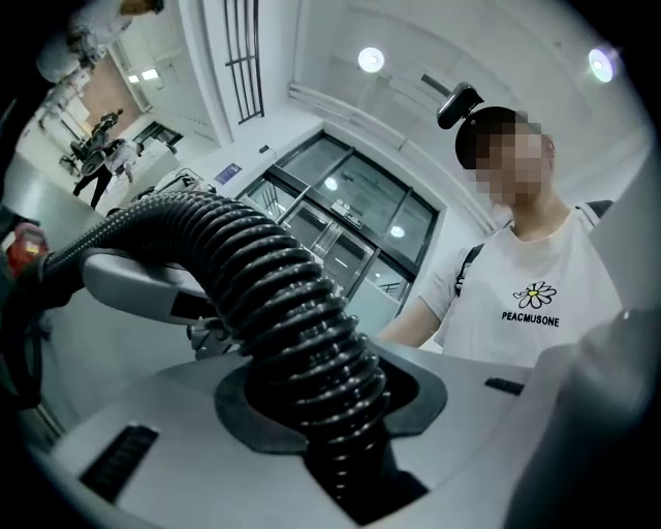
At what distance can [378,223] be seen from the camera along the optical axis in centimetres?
315.7

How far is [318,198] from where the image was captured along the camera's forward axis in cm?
279.8

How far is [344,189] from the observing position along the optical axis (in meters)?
3.188

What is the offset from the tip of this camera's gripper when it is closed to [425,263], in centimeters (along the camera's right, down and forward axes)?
(188.8, -1.2, 270.5)

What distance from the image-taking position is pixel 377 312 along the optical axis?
262.8 centimetres

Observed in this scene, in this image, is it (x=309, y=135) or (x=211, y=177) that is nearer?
(x=211, y=177)

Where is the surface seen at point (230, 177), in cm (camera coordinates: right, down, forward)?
(-174.5, -151.0, 232.3)

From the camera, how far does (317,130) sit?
319.7 centimetres

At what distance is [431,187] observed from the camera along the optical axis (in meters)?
3.160

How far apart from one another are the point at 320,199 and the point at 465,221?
3629 mm

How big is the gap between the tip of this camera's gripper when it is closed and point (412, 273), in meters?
3.172

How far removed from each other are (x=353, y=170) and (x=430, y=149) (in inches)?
78.54

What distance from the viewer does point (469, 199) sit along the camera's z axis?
2.893m

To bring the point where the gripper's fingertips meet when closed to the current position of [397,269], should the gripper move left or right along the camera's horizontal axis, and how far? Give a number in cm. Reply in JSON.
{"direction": "right", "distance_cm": 131.4}

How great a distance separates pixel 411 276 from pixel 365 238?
1.204 meters

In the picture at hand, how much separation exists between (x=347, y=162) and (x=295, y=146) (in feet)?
4.132

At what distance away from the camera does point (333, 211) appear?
2.776m

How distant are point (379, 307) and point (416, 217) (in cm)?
235.5

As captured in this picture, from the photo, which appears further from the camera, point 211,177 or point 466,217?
point 466,217

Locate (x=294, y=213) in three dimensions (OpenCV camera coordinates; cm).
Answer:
(-62.1, -88.5, 274.7)

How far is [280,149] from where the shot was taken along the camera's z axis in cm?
269.1

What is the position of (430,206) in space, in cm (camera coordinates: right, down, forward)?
(255.8, -141.4, 344.2)

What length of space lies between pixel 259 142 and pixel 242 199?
130.5cm
